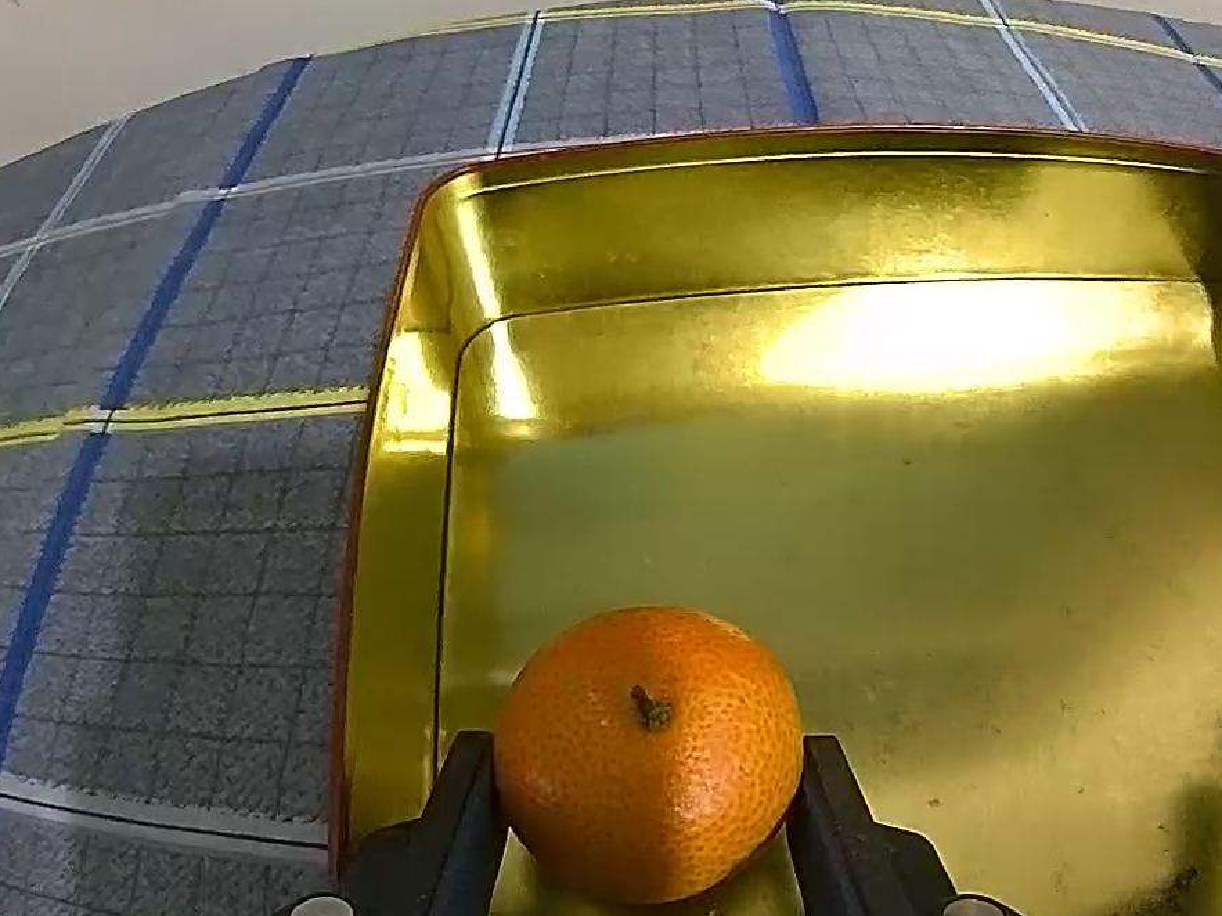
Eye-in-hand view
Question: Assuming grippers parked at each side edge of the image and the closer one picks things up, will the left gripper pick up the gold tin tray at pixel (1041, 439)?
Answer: No.

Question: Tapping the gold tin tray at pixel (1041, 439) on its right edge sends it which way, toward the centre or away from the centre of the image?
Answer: Toward the centre.

